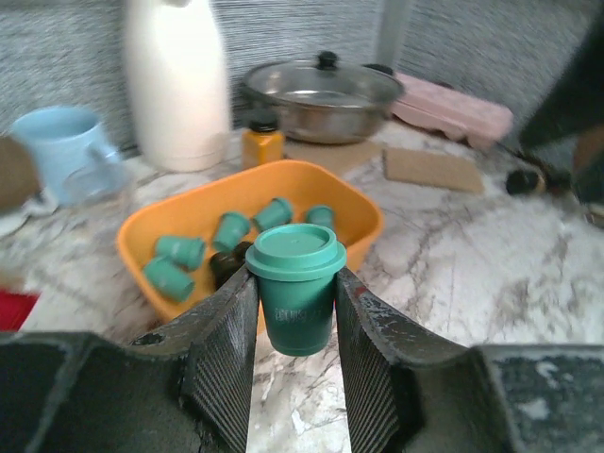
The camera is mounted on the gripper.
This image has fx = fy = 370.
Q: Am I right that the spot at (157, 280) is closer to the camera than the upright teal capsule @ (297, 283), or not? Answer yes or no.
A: No.
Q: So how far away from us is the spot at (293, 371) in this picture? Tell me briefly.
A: Looks like 314mm.
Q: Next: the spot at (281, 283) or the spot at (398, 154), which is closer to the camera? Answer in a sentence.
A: That's the spot at (281, 283).
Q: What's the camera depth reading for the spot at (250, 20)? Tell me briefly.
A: Looks like 636mm.
